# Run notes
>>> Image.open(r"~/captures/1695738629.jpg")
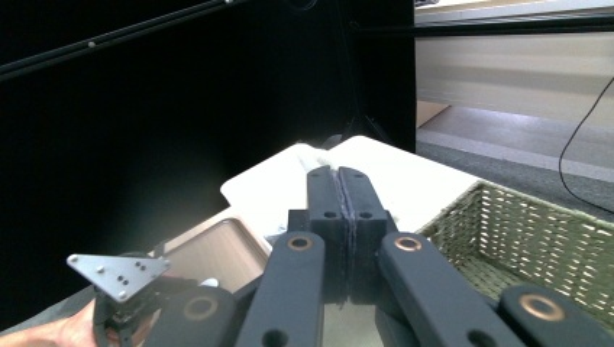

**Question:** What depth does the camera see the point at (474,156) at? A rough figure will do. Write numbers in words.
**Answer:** One hundred sixty-two centimetres

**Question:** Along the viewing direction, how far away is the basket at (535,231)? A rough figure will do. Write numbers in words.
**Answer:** Thirty-three centimetres

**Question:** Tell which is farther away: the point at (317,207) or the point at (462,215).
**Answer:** The point at (462,215)

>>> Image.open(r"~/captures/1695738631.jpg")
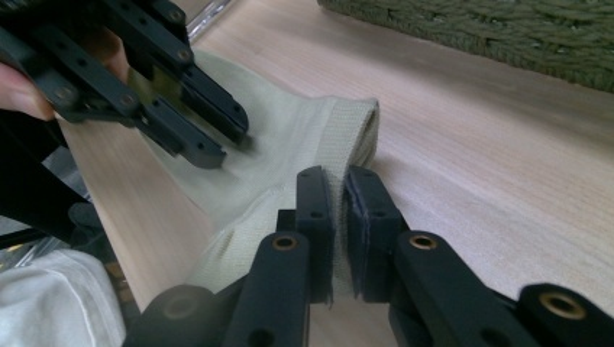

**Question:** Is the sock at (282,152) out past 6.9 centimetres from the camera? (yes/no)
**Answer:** Yes

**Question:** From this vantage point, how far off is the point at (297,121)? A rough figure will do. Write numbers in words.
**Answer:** Seventeen centimetres

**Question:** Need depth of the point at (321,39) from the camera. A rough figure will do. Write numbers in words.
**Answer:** Twenty centimetres

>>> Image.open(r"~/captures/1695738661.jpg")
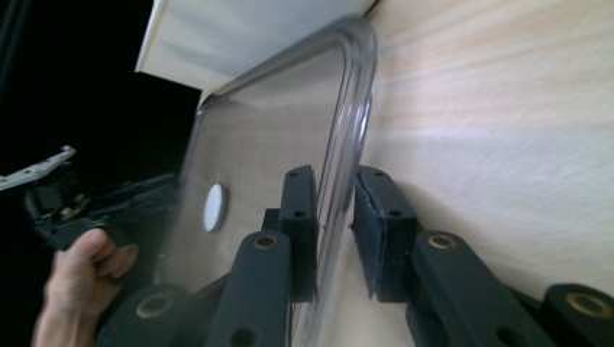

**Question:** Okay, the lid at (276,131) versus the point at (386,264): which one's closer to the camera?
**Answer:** The point at (386,264)

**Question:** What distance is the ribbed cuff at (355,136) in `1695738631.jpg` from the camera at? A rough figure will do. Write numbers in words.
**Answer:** Ten centimetres

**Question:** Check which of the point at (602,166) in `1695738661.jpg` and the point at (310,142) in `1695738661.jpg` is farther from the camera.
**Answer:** The point at (310,142) in `1695738661.jpg`

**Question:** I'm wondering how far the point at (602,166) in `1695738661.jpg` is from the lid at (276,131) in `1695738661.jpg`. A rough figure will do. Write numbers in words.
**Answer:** Fifteen centimetres

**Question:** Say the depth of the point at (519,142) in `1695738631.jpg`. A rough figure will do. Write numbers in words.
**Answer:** Twelve centimetres

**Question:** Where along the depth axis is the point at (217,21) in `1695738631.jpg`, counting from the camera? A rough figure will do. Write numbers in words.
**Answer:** Twenty-six centimetres

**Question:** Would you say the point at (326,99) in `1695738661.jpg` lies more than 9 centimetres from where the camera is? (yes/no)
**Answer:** Yes

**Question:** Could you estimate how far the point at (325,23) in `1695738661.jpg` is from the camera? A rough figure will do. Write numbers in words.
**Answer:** Fourteen centimetres

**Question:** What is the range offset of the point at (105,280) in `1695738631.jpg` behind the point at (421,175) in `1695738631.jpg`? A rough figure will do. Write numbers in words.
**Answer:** Ten centimetres

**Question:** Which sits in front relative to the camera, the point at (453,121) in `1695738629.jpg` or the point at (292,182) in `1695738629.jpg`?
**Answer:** The point at (292,182) in `1695738629.jpg`

